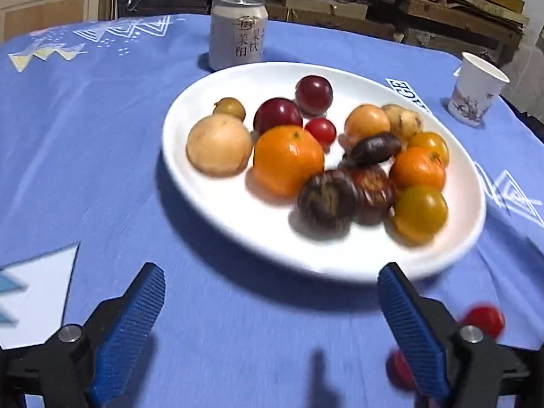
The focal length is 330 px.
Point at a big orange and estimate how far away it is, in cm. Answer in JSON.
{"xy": [288, 156], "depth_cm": 20.2}
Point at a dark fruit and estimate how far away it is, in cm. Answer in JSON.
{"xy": [276, 112], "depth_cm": 24.3}
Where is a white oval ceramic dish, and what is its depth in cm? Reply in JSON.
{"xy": [353, 91], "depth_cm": 33.5}
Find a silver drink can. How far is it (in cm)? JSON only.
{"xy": [237, 16], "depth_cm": 32.0}
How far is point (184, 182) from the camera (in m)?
0.18
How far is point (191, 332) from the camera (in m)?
0.15
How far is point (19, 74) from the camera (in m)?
0.32
